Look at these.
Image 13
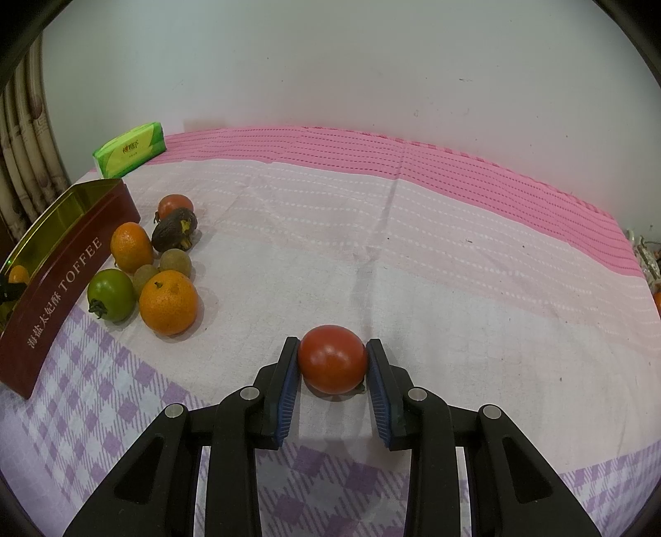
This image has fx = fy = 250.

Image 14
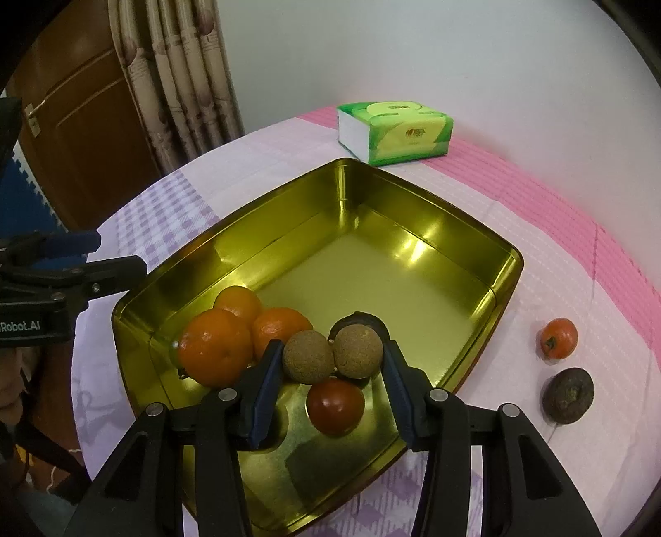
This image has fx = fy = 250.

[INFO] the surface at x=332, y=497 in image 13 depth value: 8.1 cm.
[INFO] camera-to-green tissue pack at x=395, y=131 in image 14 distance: 25.6 cm.
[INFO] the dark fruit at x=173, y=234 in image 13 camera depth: 15.7 cm.
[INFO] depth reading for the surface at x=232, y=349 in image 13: 12.8 cm.
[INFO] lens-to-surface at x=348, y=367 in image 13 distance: 10.0 cm.
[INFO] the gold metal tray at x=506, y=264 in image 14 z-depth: 14.6 cm.
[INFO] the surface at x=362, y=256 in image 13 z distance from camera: 17.4 cm.
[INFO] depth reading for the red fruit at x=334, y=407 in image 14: 11.2 cm.
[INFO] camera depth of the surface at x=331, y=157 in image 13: 28.5 cm.
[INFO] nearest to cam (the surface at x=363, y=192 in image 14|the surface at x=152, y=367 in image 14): The surface at x=152, y=367 in image 14.
